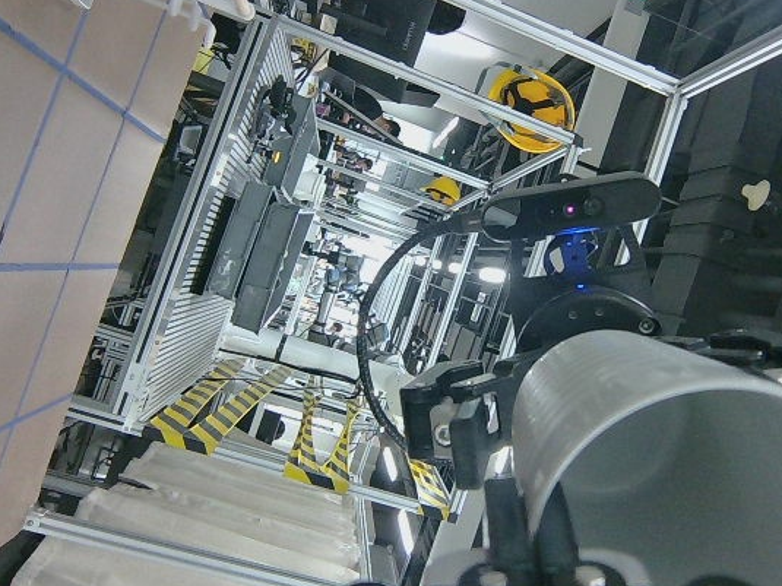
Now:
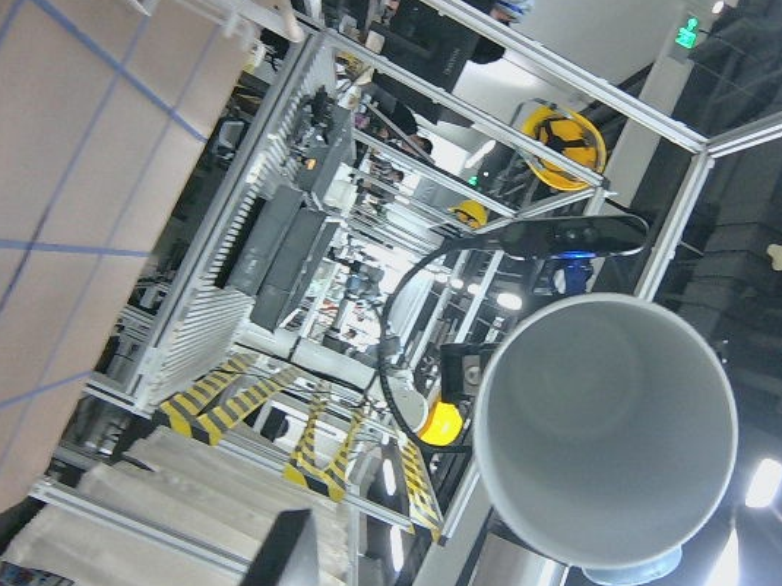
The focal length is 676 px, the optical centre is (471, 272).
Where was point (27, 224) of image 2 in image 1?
out of view
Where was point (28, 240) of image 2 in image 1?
out of view
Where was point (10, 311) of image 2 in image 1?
out of view
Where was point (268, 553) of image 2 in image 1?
on the gripper
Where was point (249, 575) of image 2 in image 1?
on the gripper
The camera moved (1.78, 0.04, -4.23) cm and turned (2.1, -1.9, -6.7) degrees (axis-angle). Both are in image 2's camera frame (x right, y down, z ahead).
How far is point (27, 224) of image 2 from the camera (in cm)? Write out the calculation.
Same point in image 1: out of view, so can't triangulate
Depth by eye ~ 66.8 cm
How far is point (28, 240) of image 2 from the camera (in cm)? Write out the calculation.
Same point in image 1: out of view, so can't triangulate
Depth by eye ~ 68.7 cm
